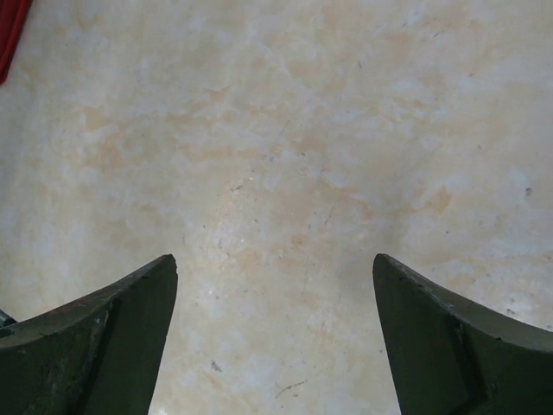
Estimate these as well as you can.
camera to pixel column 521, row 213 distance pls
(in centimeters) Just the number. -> 25.1
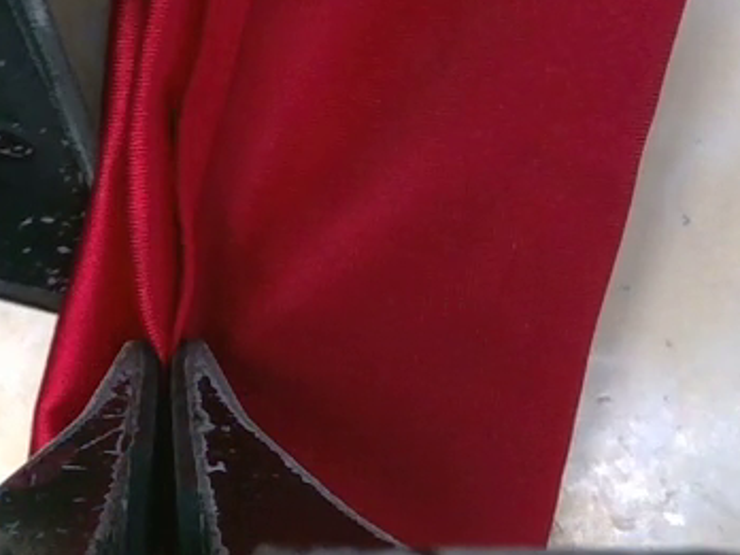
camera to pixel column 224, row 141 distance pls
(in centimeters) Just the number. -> 14.7
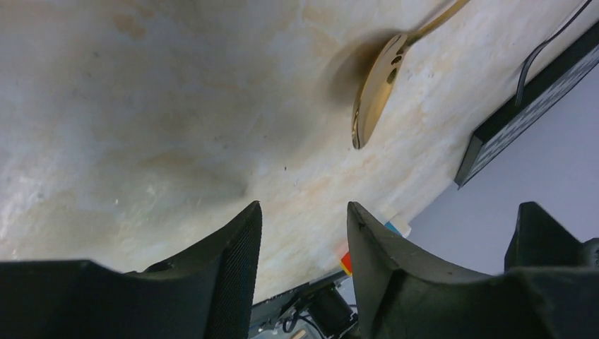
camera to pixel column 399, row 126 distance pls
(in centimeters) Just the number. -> 21.8
